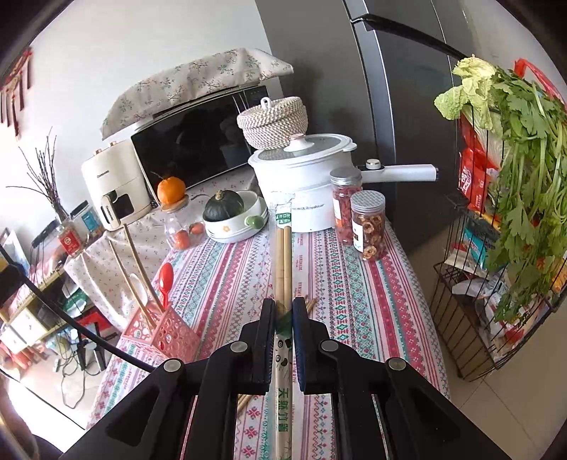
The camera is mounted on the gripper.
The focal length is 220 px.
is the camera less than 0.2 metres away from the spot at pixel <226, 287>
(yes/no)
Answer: no
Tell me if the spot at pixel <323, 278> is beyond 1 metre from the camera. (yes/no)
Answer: no
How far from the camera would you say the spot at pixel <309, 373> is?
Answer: 0.068 metres
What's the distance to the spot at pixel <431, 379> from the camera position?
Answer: 0.187 metres
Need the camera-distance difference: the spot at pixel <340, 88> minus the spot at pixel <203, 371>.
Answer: 0.441 metres
